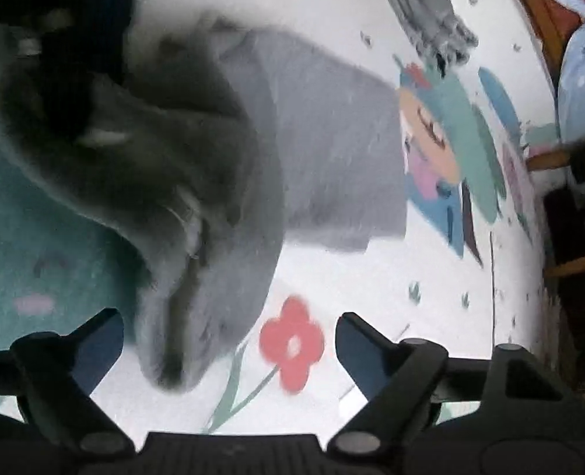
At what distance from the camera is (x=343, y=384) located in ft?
0.97

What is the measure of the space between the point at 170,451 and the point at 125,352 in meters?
0.15

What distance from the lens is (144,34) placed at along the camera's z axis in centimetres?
23.4

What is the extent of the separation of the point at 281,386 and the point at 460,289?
330mm

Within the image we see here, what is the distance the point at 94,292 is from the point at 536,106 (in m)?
1.26

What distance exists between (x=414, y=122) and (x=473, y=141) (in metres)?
0.28

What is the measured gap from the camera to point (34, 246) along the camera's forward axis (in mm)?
163

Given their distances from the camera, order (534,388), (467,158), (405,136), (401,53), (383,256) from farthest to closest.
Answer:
(467,158) > (401,53) > (405,136) > (383,256) > (534,388)

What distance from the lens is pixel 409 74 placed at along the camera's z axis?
56.1 centimetres

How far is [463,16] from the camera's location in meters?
0.89

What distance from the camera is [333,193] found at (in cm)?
26.4

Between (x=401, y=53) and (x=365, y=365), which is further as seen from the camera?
(x=401, y=53)

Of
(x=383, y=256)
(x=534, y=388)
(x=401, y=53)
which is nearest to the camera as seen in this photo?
(x=534, y=388)

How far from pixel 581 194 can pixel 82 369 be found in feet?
5.02

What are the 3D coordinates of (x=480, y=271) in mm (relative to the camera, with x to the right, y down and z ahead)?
(272, 50, 581)

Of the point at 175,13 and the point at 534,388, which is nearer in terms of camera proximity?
the point at 534,388

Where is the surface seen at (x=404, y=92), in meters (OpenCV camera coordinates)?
(0.148, -0.182, 0.523)

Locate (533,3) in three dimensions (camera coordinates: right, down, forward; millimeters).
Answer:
(605, -539, 813)

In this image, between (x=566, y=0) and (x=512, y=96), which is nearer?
(x=566, y=0)

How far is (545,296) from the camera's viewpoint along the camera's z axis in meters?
0.95

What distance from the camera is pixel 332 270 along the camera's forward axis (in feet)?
1.03

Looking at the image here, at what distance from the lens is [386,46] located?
531 mm

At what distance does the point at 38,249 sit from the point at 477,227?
59.4 cm
